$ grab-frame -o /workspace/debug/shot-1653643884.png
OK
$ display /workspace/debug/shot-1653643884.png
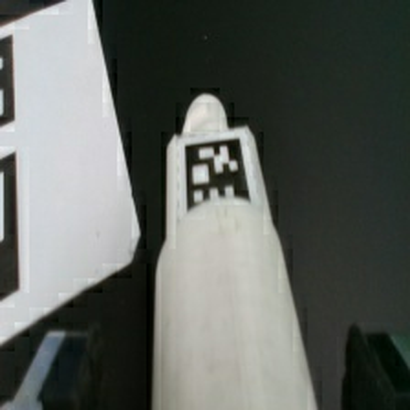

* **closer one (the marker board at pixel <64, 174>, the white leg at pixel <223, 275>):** white leg
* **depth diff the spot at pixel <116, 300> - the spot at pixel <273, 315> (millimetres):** 49
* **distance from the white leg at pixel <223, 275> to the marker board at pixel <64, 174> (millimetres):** 102
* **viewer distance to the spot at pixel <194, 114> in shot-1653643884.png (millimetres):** 124
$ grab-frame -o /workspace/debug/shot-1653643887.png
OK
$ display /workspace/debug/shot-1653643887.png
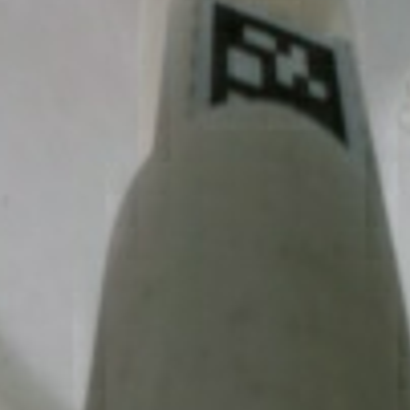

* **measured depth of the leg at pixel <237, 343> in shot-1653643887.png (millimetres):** 68
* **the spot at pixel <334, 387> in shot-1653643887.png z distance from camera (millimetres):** 68
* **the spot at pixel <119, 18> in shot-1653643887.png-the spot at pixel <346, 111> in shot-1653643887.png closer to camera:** spot at pixel <346, 111> in shot-1653643887.png
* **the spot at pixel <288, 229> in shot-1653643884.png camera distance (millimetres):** 128
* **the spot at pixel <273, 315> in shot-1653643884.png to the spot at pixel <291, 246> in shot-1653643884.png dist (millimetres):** 62
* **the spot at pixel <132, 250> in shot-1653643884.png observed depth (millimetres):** 125
